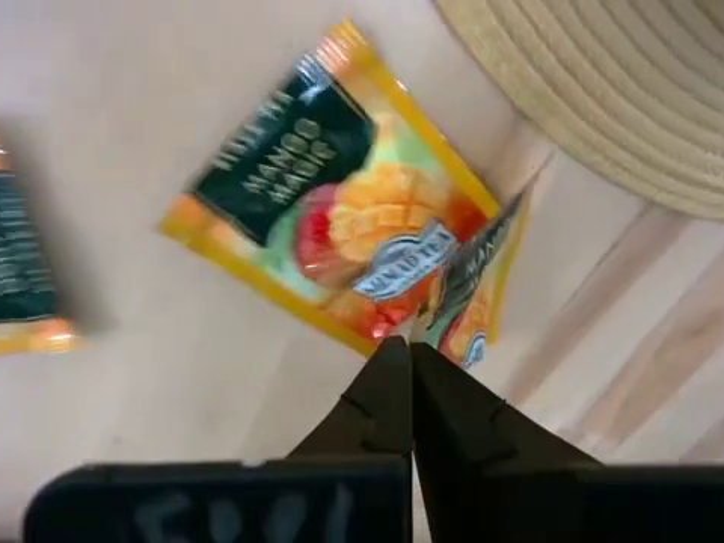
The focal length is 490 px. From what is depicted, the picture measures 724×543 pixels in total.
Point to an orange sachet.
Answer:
(343, 211)

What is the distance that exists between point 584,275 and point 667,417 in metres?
0.114

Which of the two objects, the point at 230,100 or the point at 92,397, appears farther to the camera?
the point at 92,397

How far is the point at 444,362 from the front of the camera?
0.092 m

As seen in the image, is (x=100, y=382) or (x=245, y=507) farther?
(x=100, y=382)

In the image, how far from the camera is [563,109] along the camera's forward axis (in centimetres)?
12.8

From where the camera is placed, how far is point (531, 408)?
203mm

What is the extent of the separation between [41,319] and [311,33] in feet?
0.349

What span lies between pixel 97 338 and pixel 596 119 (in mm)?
155

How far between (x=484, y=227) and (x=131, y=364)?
0.117 meters

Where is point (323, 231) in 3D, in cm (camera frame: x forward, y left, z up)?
(13.5, 1.0, 1.1)

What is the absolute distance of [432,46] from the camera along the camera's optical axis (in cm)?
11.4

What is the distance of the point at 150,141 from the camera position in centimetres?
11.6

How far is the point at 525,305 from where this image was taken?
0.548 ft

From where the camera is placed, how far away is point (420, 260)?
0.144 metres

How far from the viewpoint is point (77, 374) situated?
152mm

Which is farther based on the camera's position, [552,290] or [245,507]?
[552,290]

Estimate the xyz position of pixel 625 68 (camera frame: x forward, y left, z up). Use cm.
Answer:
(12.3, -6.7, 5.2)
